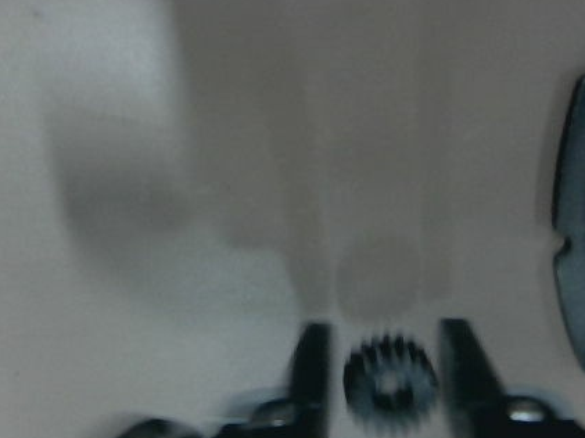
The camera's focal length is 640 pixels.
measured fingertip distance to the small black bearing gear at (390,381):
0.5 centimeters.
